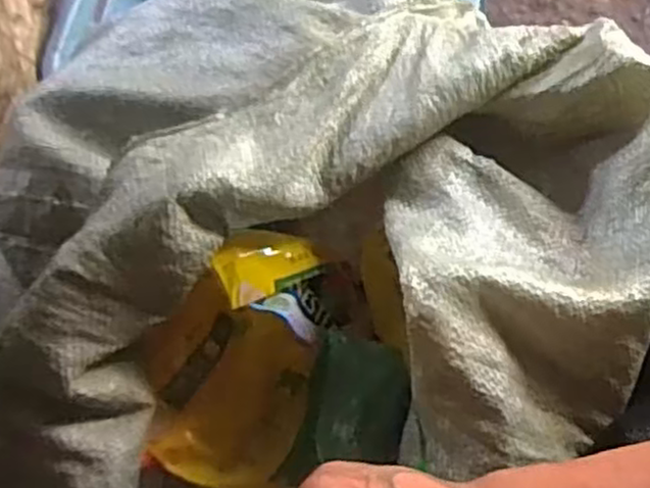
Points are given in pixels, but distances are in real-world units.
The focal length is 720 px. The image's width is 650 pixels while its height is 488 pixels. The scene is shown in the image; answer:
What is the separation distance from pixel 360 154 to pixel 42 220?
254 mm

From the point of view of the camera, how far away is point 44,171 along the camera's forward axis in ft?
1.976

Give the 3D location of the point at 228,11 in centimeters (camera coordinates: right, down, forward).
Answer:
(-7.7, -19.6, 62.1)

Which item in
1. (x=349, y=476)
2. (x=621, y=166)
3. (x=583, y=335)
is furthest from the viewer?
(x=621, y=166)

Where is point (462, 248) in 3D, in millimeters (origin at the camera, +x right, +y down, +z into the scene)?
(94, 3, 483)

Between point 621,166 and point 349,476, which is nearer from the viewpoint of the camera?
point 349,476

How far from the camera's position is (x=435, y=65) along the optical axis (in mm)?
532

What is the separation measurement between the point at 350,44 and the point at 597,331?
0.958ft

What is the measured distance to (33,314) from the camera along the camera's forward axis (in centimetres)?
51.2

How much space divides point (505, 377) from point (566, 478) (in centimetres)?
11.4

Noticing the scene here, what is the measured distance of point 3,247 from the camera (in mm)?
623

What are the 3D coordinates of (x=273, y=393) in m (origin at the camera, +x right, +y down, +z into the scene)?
(-0.032, 0.111, 0.594)

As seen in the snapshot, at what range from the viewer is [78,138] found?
2.000 feet

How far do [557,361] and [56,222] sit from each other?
38.5 centimetres

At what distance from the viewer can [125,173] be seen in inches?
21.05

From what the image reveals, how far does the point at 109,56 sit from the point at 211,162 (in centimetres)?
18.8

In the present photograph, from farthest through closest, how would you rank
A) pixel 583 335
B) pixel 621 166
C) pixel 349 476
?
pixel 621 166, pixel 583 335, pixel 349 476

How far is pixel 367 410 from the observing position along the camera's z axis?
1.689ft

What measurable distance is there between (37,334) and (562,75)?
392mm

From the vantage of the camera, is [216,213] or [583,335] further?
[216,213]

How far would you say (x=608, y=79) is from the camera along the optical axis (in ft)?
1.638

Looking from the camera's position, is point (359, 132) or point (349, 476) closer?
point (349, 476)

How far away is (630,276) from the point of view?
459 mm
